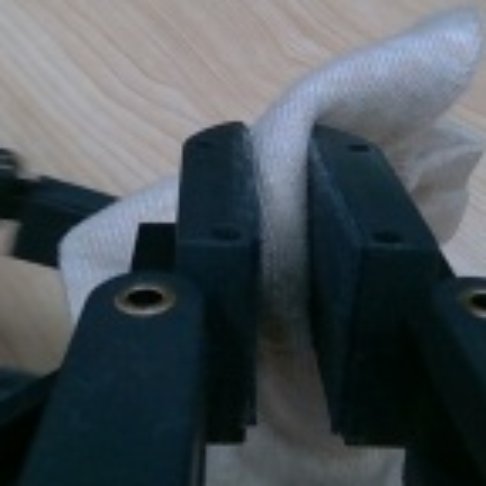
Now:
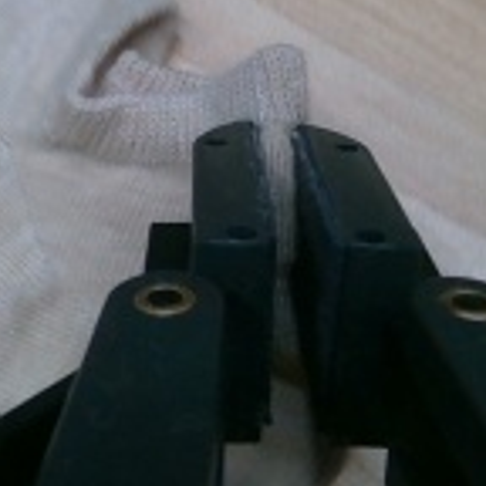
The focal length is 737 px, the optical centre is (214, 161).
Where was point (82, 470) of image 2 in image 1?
on the gripper
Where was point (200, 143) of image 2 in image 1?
on the gripper
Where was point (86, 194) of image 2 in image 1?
out of view
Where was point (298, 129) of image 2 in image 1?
on the gripper
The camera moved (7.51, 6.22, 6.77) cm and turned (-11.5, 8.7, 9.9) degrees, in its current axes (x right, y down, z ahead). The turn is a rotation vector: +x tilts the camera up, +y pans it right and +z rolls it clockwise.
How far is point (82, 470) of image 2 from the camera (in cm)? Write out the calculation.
In image 1: it moves with the camera, so can't triangulate
Depth by eye ~ 5.2 cm
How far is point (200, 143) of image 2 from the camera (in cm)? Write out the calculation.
In image 1: it moves with the camera, so can't triangulate
Depth by eye ~ 9.5 cm
